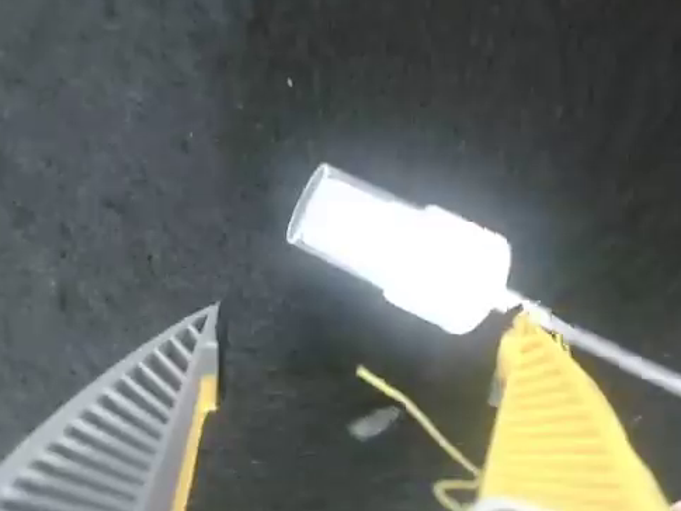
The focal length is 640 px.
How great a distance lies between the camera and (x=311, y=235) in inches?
5.41

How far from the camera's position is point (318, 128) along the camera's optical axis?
0.436ft

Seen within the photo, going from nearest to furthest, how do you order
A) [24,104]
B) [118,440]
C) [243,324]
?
[118,440]
[24,104]
[243,324]

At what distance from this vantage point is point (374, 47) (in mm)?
127

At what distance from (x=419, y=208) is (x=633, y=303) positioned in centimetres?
6.2

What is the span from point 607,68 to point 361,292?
70mm

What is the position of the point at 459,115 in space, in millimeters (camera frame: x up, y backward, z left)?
(29, -135, -25)

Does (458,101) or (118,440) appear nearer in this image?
(118,440)

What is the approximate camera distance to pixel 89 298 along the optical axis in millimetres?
145

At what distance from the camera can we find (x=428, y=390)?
16.5 centimetres

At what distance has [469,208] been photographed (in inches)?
5.69

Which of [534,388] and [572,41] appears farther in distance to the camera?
[572,41]

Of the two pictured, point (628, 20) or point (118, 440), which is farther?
point (628, 20)

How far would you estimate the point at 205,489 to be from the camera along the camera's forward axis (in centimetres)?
17.3

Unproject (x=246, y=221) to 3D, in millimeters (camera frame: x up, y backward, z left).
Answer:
(8, -140, 21)

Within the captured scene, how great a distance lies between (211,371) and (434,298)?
1.87 inches

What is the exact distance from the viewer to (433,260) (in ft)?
0.429

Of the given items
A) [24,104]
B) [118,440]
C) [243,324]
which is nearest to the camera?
[118,440]

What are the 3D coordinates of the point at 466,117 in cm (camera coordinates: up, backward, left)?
(2.9, -13.5, -2.6)

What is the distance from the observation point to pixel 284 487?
0.574 feet

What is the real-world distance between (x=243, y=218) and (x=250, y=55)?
0.116ft

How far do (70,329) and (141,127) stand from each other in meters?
0.053

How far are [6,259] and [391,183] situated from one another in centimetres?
8.8
